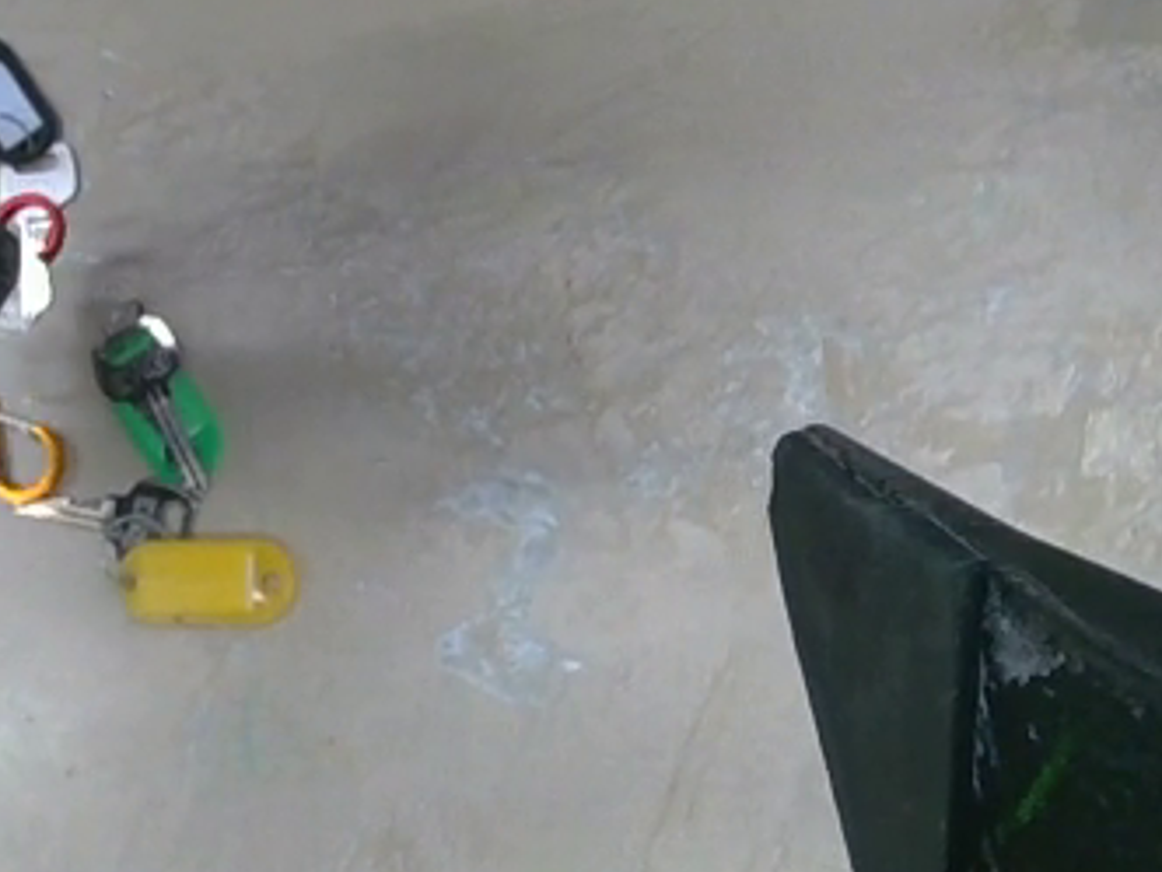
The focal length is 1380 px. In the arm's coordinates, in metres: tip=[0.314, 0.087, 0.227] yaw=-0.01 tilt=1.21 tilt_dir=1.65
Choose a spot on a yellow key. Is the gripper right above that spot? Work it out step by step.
Yellow key: at (183, 583)
Where the gripper would land: (575, 621)
Gap right in the picture ≈ -0.102 m
Gap up in the picture ≈ 0.012 m
Picture right, in the arm's axes = (cos(yaw), sin(yaw)) = (cos(-0.01), sin(-0.01)) = (1.000, -0.010)
Picture up, in the arm's axes = (-sin(yaw), cos(yaw)) = (0.010, 1.000)
Move = gap right × picture right + gap up × picture up = -0.102 × (1.000, -0.010) + 0.012 × (0.010, 1.000) = (-0.102, 0.013) m
Target = tip + move = (0.314, 0.087) + (-0.102, 0.013) = (0.212, 0.100) m
Distance to move = √((-0.102)² + 0.013²) = 0.103 m
Lined up (within 0.02 m)? 0.103 ≥ 0.02, so no
